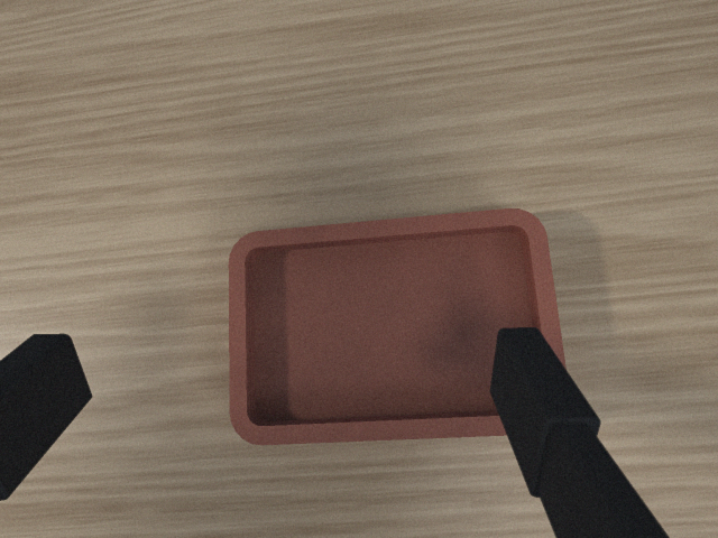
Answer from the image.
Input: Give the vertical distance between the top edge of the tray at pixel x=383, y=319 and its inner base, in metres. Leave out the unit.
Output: 0.009
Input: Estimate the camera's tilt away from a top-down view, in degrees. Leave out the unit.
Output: 12
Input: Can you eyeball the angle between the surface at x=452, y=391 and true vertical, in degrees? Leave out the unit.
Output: 90
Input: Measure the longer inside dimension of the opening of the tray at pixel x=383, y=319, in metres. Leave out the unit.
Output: 0.101
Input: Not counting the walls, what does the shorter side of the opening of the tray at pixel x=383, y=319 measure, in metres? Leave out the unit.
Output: 0.063
